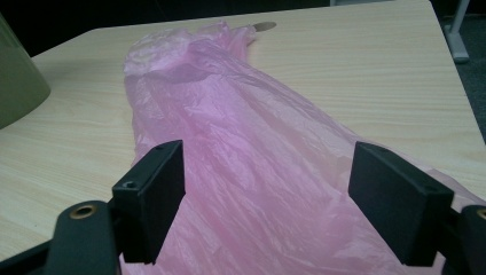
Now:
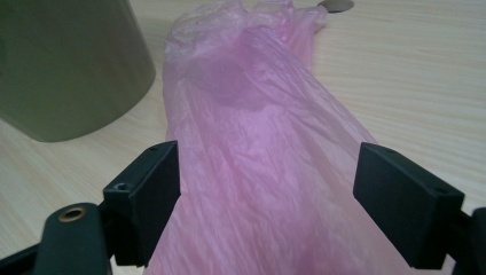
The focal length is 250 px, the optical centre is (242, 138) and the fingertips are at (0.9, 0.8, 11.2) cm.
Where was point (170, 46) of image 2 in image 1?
[128, 66]
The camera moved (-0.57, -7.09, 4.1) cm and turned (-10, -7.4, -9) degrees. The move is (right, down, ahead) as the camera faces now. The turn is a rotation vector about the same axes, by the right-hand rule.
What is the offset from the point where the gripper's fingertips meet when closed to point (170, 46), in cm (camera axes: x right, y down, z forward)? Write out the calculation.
In image 1: (128, 66)
Lens distortion: small
Corrected for the turn = (128, 66) rotated by (10, 7.4, 9) degrees = (174, 5)
Shift in y = 5 - 46 = -41 px
Pixels from centre = 5 - 138 = -133 px
Depth = (focal length · move down - pixels from centre · move ahead) / shift = (250 · (-7.09) - (-133) · 4.1) / (-41) = (-1772.5 - (-545.3)) / (-41) = -1227.2 / (-41) = 29.9 cm
Right of the camera = (x - centre x) · depth / focal length = (170 - 242) · 29.9 / 250 = -8.6 cm
Down from the camera = (y - centre y) · depth / focal length = (46 - 138) · 29.9 / 250 = -11.0 cm
From the fingertips = (right, down, depth) - fingertips = (-8.6, -11.0, 29.9) - (0.9, 0.8, 11.2) = (-9.5, -11.8, 18.7) cm
Between the fingers? no
